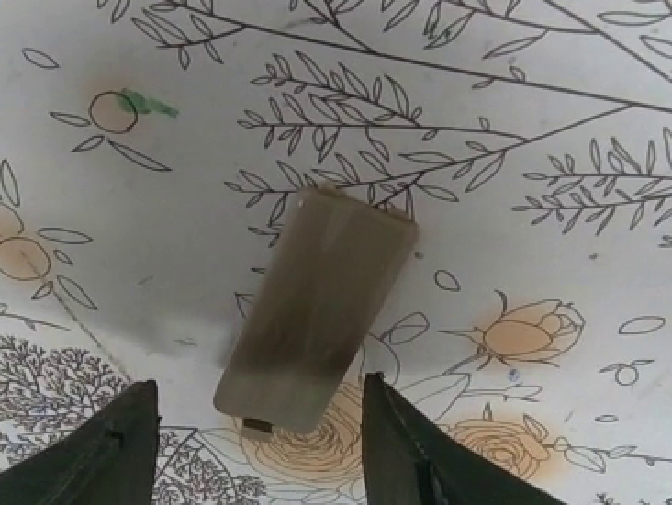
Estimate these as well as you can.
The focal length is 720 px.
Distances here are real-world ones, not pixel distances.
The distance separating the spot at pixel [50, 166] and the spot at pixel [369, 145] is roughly 2.3 in.
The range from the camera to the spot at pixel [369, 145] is 5.0 in.
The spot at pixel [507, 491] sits 3.6 in from the camera.
